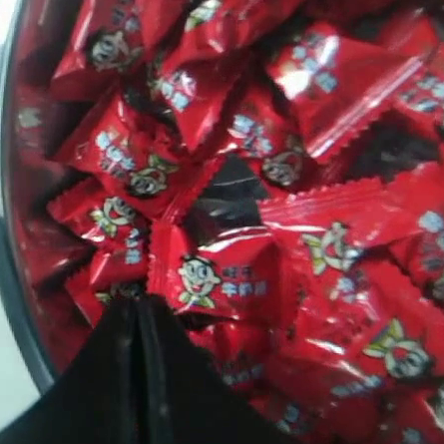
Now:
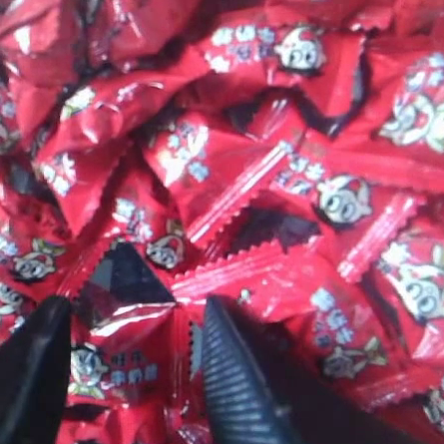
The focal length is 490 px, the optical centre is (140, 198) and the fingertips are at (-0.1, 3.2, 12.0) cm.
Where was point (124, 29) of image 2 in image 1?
out of view
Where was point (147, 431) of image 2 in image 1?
[252, 347]
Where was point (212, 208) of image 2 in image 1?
[336, 122]
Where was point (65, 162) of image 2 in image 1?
[183, 78]
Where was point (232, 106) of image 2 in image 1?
[364, 14]
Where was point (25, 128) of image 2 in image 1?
[149, 41]
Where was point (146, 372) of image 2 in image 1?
[256, 287]
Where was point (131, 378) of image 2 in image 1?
[241, 291]
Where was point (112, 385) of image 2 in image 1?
[223, 296]
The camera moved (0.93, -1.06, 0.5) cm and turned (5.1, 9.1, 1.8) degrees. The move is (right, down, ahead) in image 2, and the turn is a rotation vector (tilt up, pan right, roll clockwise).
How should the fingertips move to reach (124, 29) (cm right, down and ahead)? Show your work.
Match in image 1: out of view, so can't triangulate
Depth by eye: about 10.8 cm
Right of the camera = (x - centre x) * depth / focal length = (124 - 140) * 10.8 / 490 = -0.4 cm
Down from the camera = (y - centre y) * depth / focal length = (29 - 198) * 10.8 / 490 = -3.7 cm
Offset = (right, down, depth) - fingertips = (-0.4, -3.7, 10.8) - (-0.1, 3.2, 12.0) = (-0.3, -6.9, -1.2) cm
Is that point where the fingertips would close? no
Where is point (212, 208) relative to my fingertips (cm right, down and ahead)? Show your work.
Match in image 1: (336, 122)
Lens distortion: small
With the camera's turn undone = (336, 122) rotated by (-5.1, -9.1, -1.8) degrees = (247, 164)
Parallax in y = 164 - 208 = -44 px
Pixels from centre = 164 - 198 = -34 px
Depth = (focal length * move down - pixels from centre * move ahead) / parallax = (490 * (-1.06) - (-34) * 0.5) / (-44) = (-519.4 - (-17)) / (-44) = -502.4 / (-44) = 11.4 cm
Right of the camera = (x - centre x) * depth / focal length = (212 - 140) * 11.4 / 490 = 1.7 cm
Down from the camera = (y - centre y) * depth / focal length = (208 - 198) * 11.4 / 490 = 0.2 cm
Offset = (right, down, depth) - fingertips = (1.7, 0.2, 11.4) - (-0.1, 3.2, 12.0) = (1.8, -3.0, -0.6) cm
Is that point where the fingertips would close? no
